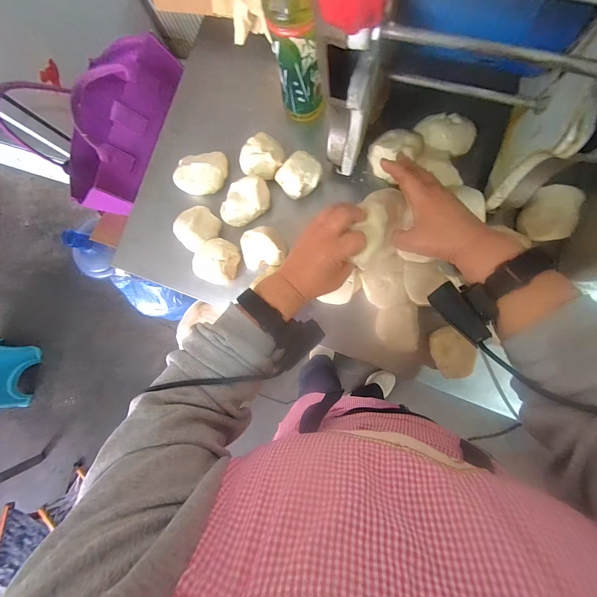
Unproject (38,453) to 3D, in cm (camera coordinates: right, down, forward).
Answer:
(-125.9, 75.1, 135.5)

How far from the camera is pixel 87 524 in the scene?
0.571 feet

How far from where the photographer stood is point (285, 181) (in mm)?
446

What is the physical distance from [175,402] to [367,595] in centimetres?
20.5

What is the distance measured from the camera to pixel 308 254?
1.091ft

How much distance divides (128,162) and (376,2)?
58.2 centimetres

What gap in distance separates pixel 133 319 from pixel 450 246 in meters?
1.598

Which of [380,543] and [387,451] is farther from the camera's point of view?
[387,451]

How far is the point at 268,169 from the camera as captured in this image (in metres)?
0.455

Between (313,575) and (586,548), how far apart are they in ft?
0.518

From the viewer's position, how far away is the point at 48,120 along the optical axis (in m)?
0.772

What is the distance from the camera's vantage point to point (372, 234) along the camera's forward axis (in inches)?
13.76

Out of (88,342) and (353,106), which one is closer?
(353,106)

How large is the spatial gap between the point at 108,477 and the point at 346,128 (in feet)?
1.487

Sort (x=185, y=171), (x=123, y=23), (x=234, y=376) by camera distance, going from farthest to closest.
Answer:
(x=123, y=23)
(x=185, y=171)
(x=234, y=376)

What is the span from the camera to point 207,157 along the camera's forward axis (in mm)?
473

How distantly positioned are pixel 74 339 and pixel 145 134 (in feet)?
4.402

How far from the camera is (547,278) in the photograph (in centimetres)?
25.1

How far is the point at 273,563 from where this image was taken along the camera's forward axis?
153 millimetres

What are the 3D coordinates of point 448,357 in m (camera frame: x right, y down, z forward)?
(0.206, 0.081, 0.385)

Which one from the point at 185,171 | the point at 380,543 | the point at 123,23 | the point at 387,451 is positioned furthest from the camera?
the point at 123,23

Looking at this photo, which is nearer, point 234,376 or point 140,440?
point 140,440

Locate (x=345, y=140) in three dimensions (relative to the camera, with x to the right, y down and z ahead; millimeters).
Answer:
(66, -222, 393)
